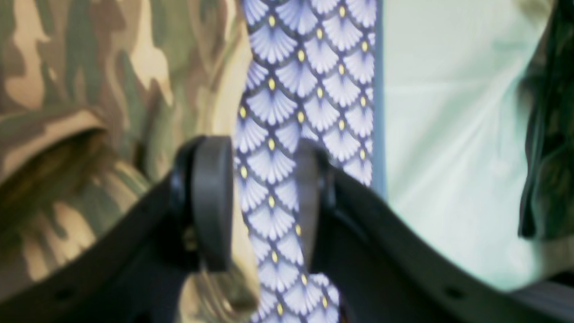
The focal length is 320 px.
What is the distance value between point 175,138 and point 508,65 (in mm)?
327

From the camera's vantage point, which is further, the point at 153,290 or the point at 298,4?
the point at 298,4

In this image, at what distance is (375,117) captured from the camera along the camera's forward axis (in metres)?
0.26

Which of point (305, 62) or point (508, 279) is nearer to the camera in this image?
point (305, 62)

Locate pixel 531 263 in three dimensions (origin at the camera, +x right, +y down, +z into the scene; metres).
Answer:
(0.279, 0.117, 0.382)

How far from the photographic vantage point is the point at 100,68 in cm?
17.1

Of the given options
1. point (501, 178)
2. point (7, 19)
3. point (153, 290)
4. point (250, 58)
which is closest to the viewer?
point (153, 290)

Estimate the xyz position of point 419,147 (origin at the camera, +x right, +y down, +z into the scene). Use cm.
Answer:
(11.3, -1.1, 28.9)

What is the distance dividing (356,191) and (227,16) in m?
0.16

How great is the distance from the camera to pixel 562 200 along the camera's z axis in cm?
39.2

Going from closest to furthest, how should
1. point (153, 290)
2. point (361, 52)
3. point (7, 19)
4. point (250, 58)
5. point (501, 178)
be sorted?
point (153, 290) < point (7, 19) < point (250, 58) < point (361, 52) < point (501, 178)

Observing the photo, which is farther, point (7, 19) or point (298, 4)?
point (298, 4)

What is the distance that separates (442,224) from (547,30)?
0.786 feet

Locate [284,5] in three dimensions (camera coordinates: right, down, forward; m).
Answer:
(-0.002, -0.102, 0.220)

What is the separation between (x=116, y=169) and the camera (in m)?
0.17

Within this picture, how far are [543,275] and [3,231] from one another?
516 millimetres

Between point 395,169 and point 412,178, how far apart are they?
23 millimetres

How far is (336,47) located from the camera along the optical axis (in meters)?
0.24

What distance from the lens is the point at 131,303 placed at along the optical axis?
0.207ft

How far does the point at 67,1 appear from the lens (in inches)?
6.43

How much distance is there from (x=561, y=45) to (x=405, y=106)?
0.23 m

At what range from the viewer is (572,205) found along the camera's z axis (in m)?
0.40

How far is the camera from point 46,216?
149mm
